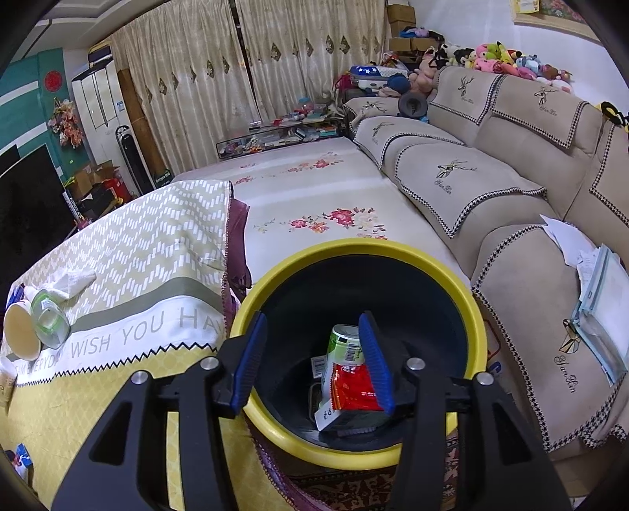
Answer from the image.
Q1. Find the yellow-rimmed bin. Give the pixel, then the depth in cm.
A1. [354, 251], 27cm

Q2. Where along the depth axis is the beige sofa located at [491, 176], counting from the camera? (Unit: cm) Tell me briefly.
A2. The estimated depth of the beige sofa located at [491, 176] from the camera is 71cm.

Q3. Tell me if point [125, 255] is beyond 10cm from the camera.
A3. yes

